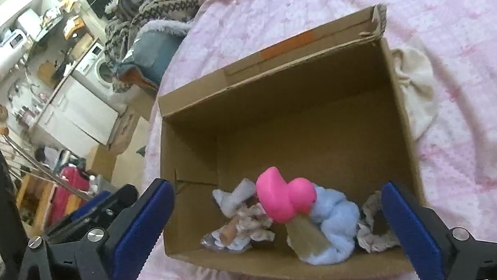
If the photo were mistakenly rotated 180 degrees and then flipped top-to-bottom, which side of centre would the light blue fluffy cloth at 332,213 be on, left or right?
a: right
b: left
b
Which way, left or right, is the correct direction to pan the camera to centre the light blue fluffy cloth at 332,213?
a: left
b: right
b
